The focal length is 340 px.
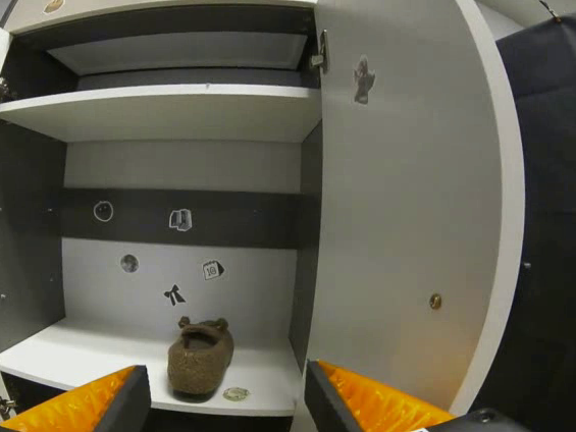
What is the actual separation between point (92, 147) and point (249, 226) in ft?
1.325

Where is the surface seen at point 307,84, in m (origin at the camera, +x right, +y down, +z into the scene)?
(0.043, -0.264, 0.538)

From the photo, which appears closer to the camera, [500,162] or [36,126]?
[500,162]

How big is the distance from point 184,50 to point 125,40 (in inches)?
4.53

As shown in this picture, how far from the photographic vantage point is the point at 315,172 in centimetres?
49.9

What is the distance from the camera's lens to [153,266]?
2.053 ft

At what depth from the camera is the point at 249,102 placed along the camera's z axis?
41.2 centimetres

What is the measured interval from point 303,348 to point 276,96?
424 mm

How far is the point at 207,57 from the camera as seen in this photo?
0.566 m

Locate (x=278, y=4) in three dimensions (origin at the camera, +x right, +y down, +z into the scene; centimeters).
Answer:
(0.6, -33.6, 36.9)

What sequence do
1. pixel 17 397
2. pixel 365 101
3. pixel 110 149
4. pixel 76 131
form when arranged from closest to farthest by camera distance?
1. pixel 365 101
2. pixel 17 397
3. pixel 76 131
4. pixel 110 149

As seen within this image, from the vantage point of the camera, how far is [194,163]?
643mm

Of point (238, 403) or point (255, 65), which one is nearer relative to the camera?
point (238, 403)

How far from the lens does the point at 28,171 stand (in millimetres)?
449

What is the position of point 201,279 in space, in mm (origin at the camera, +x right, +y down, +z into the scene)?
(-175, 149, 639)

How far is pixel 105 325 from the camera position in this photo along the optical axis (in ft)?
1.938

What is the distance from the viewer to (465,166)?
0.128 m

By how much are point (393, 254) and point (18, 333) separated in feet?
2.025

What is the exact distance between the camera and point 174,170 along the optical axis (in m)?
0.637

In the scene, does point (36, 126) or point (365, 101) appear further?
point (36, 126)

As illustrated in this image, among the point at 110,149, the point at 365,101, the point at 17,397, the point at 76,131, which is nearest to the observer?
the point at 365,101

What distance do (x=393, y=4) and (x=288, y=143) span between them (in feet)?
1.651

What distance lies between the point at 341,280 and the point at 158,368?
1.223 ft
